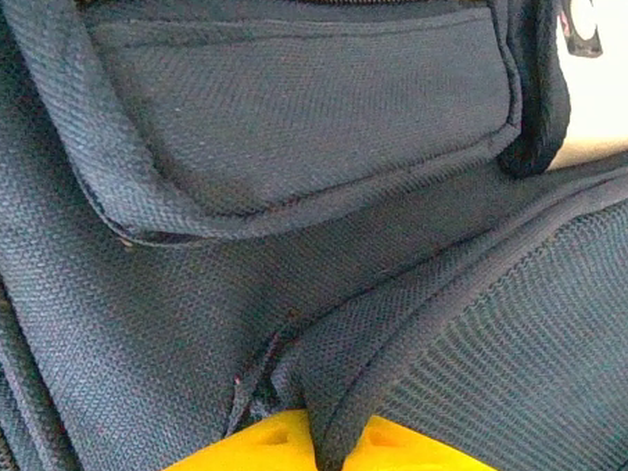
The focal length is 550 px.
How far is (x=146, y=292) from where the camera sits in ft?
0.301

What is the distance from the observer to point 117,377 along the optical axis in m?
0.092

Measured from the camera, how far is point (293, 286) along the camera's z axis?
11.0 centimetres

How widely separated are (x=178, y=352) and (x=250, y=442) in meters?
0.024

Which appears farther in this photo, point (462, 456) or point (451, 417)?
point (451, 417)

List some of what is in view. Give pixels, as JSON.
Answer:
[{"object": "backpack fabric", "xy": [420, 323]}, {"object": "zipped pocket", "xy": [295, 87]}]

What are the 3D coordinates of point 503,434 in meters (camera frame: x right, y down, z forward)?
(0.041, 0.043, 0.117)

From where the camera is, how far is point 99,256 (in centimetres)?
8.7

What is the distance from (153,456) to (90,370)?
2.0 centimetres

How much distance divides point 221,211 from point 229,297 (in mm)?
21

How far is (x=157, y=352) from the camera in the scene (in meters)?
0.093

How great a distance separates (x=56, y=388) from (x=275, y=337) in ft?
0.132

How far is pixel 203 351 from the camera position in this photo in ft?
0.321

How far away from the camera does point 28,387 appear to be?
0.093m

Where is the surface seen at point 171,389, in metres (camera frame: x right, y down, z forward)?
(-0.025, 0.027, 0.095)

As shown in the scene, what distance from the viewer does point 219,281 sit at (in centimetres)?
9.9
